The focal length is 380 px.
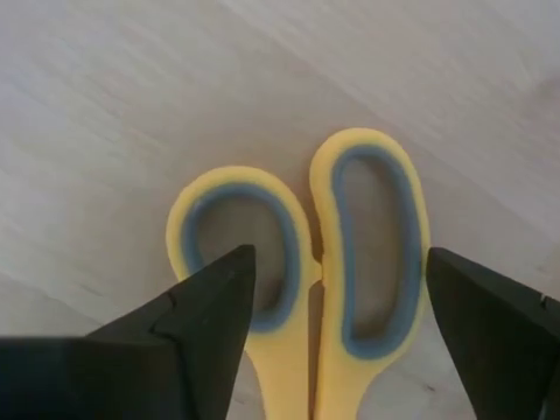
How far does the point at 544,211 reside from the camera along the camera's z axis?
11.5cm

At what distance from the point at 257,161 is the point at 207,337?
5.2 cm

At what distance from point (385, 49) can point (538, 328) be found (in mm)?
82

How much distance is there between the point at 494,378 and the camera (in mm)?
73

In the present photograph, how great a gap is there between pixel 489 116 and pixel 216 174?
0.08m

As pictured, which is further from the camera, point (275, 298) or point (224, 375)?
point (275, 298)

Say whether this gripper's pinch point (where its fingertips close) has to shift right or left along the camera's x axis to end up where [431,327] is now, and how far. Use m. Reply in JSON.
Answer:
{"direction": "right", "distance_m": 0.028}

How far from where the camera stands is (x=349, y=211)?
0.11 meters

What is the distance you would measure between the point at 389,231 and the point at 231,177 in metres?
0.05

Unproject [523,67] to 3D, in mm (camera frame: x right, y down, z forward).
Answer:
(75, -44, 111)

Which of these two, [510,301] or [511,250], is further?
[511,250]

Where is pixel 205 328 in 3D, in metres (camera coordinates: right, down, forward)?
(-0.014, 0.022, 0.073)

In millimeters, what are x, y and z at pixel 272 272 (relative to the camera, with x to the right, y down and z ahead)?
(-2, 18, 108)

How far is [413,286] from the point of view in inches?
4.23

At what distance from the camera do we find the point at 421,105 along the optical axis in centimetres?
11.0

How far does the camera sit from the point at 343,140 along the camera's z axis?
0.339 ft

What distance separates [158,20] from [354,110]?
58 mm

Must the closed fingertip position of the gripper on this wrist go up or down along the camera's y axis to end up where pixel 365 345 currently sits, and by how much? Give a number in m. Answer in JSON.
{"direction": "down", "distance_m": 0.021}

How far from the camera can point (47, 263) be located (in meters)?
0.11

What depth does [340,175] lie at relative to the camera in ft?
0.34

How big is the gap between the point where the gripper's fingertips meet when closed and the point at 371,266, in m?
0.009

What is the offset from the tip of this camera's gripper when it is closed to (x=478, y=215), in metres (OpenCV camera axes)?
(0.043, -0.016, 0.005)

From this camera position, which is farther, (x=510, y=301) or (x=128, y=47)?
(x=128, y=47)

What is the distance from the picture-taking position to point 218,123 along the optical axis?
0.350ft
